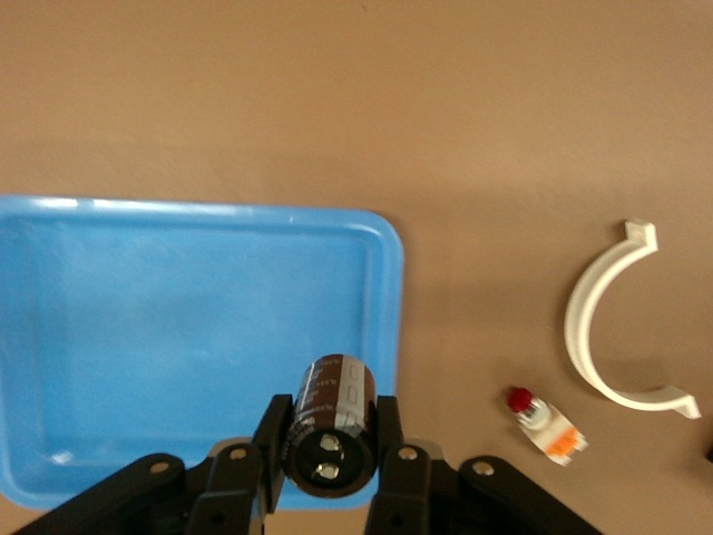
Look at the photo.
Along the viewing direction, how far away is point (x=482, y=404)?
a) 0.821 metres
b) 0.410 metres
b
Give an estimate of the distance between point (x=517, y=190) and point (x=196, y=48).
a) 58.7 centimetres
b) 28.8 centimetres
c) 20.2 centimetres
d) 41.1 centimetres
b
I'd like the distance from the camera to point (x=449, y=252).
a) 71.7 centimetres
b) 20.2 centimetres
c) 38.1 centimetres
c
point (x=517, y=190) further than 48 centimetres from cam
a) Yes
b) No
b
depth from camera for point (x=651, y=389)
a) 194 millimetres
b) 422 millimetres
b
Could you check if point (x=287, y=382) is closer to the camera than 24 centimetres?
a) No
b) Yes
a
